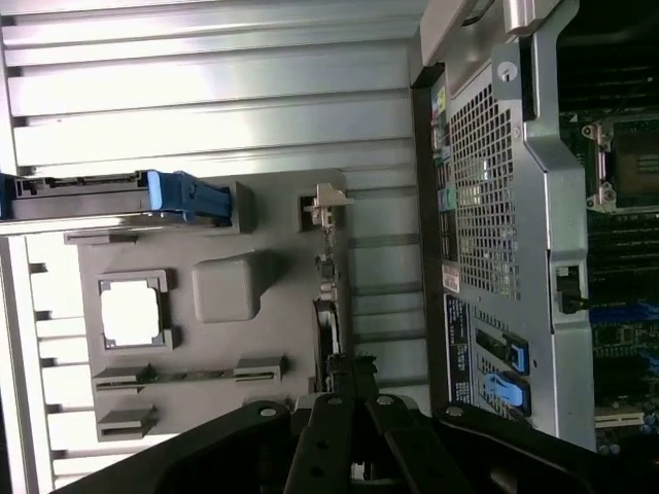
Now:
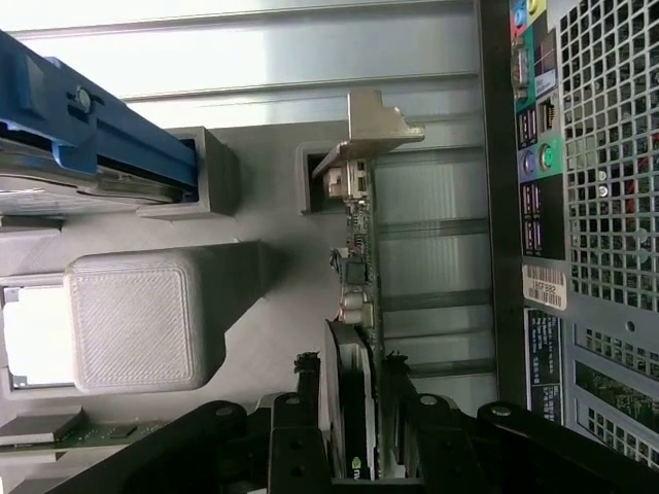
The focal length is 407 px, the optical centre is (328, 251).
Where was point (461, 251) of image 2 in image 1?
[404, 255]
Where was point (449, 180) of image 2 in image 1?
[396, 208]
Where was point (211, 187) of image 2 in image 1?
[240, 217]
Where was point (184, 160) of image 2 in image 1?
[225, 202]
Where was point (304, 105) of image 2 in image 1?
[296, 157]
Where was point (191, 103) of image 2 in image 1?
[222, 157]
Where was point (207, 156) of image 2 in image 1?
[237, 198]
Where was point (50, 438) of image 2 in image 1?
[134, 379]
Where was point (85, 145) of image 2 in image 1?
[192, 209]
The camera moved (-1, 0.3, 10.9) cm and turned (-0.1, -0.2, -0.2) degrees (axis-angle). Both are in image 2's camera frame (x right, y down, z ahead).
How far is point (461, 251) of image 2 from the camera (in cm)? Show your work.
Match in image 1: (404, 255)
Lens distortion: small
Corrected for the turn = (404, 255) rotated by (0.1, 0.2, 0.2) degrees = (405, 255)
Parallax in x = 405 − 461 = -56 px
Pixels from centre = 405 − 328 = 77 px
Depth = (focal length × move right − pixels from centre × move ahead) / parallax = (407 × (-1) − 77 × 10.9) / (-56) = (-407 − 839.3) / (-56) = -1246.3 / (-56) = 22.3 cm
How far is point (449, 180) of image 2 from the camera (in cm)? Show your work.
Match in image 1: (396, 208)
Lens distortion: small
Corrected for the turn = (396, 208) rotated by (0.1, 0.2, 0.2) degrees = (398, 207)
Parallax in x = 398 − 449 = -51 px
Pixels from centre = 398 − 328 = 70 px
Depth = (focal length × move right − pixels from centre × move ahead) / parallax = (407 × (-1) − 70 × 10.9) / (-51) = (-407 − 763) / (-51) = -1170 / (-51) = 22.9 cm
